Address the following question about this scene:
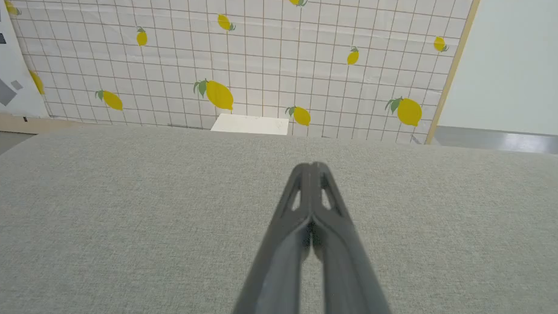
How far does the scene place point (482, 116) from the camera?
1076 mm

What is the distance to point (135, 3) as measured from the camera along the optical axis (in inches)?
31.29

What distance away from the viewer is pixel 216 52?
2.793 ft

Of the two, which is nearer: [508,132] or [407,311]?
[407,311]

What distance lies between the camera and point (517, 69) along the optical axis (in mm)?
965

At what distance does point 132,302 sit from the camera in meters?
0.210

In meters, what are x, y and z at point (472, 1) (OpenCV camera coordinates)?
(0.507, -0.409, 0.721)

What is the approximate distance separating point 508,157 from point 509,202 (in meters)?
0.139

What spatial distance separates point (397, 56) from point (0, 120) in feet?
4.397

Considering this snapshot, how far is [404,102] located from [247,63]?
1.609ft

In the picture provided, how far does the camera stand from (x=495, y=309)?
0.672 ft

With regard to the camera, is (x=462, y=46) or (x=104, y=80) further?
(x=104, y=80)

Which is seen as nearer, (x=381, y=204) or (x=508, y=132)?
(x=381, y=204)

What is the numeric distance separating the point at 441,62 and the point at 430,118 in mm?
180

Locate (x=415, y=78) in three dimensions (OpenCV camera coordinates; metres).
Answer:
(0.404, -0.234, 0.843)

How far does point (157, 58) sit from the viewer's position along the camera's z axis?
2.879 feet

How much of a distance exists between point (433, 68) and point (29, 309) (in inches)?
37.31

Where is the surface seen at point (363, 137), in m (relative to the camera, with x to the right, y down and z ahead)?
(0.279, -0.068, 0.956)

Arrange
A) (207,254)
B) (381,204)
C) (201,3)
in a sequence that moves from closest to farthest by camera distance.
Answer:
(207,254) < (381,204) < (201,3)

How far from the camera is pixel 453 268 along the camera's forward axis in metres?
0.234

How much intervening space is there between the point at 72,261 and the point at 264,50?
2.367 ft

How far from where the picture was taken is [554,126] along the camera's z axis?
1.070 meters

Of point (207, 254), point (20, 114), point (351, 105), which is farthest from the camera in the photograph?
point (20, 114)
